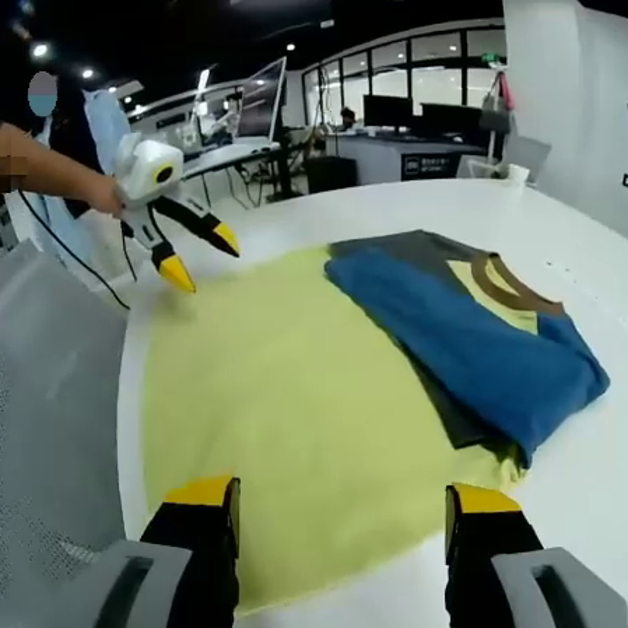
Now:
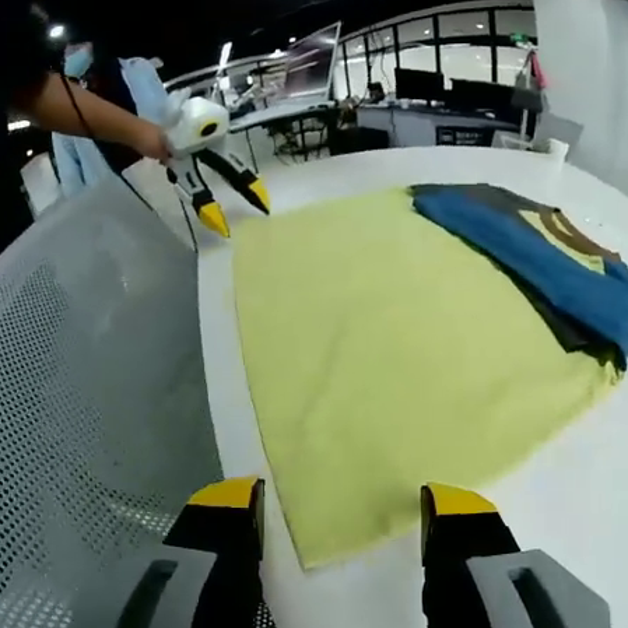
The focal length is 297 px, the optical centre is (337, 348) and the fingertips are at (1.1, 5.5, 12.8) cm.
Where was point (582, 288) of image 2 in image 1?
[496, 364]
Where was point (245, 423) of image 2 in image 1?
[141, 500]
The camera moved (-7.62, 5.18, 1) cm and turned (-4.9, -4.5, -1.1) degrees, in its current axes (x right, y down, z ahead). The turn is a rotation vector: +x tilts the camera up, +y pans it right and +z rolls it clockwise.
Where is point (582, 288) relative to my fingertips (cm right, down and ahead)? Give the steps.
In image 1: (496, 364)
Lens distortion: too large to triangulate
Estimated depth ≈ 19.7 cm
Right of the camera ≈ 22.3 cm
Down from the camera ≈ -5.5 cm
Offset = (right, down, depth) − fingertips = (22.3, -5.5, 19.7) − (1.1, 5.5, 12.8) = (21.2, -11.0, 6.9) cm
Would closing now pinch that exact spot? no
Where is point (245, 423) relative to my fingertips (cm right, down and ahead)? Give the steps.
In image 1: (141, 500)
Lens distortion: too large to triangulate
Estimated depth ≈ 16.8 cm
Right of the camera ≈ -5.5 cm
Down from the camera ≈ 4.5 cm
Offset = (right, down, depth) − fingertips = (-5.5, 4.5, 16.8) − (1.1, 5.5, 12.8) = (-6.6, -1.0, 4.0) cm
Would closing now pinch that exact spot? no
